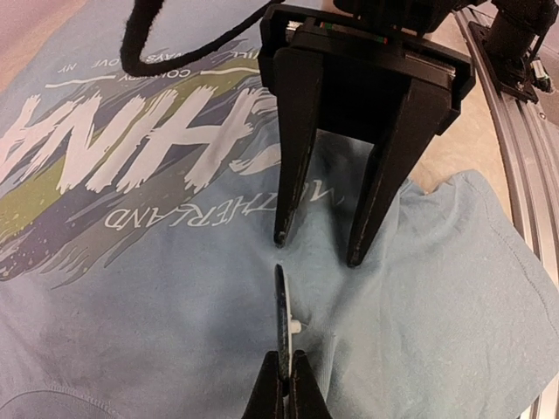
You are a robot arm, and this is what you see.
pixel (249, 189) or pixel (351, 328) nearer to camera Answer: pixel (351, 328)
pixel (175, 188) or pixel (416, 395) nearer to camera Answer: pixel (416, 395)
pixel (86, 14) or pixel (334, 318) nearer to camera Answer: pixel (334, 318)
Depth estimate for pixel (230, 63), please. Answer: 268 mm
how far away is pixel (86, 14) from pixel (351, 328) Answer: 561 mm
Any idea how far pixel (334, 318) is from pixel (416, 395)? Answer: 66 mm
